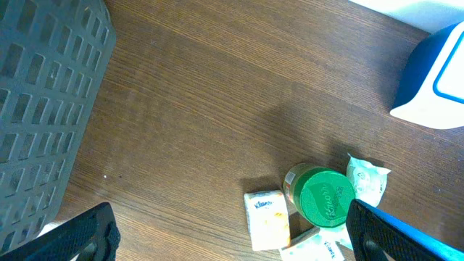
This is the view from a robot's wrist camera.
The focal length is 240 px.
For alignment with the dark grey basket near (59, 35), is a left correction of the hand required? yes
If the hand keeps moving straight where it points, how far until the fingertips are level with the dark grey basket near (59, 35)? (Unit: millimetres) 173 millimetres more.
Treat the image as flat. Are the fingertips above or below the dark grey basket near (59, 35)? In the image, the fingertips are below the dark grey basket near (59, 35).
